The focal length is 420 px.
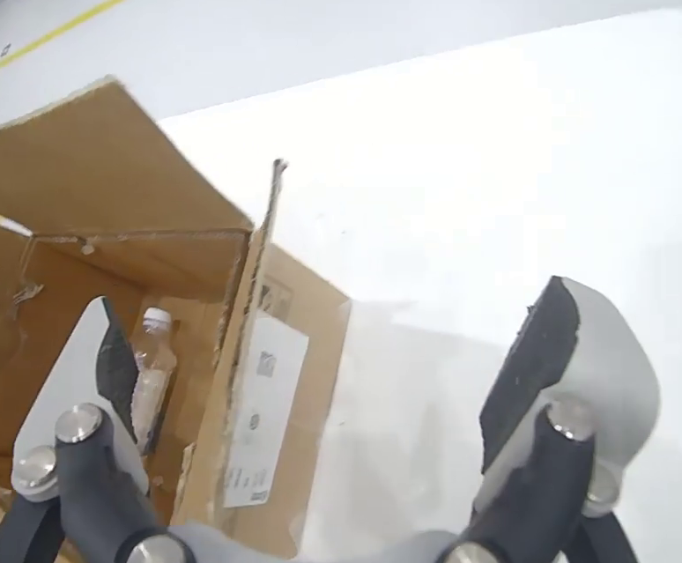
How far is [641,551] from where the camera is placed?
0.863 ft

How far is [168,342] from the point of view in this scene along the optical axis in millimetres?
470

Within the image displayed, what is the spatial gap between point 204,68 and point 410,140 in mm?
1673

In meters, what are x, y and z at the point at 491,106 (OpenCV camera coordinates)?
(0.146, -0.173, 0.417)

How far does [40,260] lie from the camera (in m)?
0.430

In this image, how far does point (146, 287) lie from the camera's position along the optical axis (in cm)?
51.2

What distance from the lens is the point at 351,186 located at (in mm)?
461

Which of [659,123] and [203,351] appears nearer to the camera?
[659,123]

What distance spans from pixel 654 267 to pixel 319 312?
26.1 centimetres

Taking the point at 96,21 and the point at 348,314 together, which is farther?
the point at 96,21

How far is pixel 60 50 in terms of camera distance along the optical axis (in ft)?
8.468

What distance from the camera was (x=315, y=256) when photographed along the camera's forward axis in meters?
0.452

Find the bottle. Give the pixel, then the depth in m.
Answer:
(156, 356), 0.450 m

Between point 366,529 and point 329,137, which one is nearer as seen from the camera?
point 366,529

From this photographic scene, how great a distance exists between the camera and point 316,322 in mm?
360

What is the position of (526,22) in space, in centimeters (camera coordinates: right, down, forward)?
(51.6, -72.8, 116.8)

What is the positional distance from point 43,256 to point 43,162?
20.6cm

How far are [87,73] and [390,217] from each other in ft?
8.580
